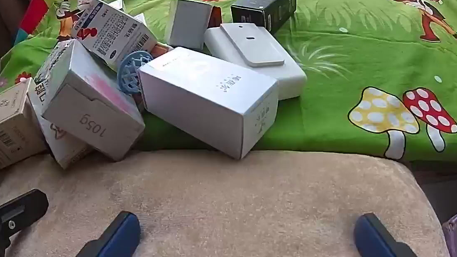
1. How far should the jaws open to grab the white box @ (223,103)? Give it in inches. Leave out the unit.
2.0
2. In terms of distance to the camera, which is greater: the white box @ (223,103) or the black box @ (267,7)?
black box
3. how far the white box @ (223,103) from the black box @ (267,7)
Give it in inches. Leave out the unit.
5.8
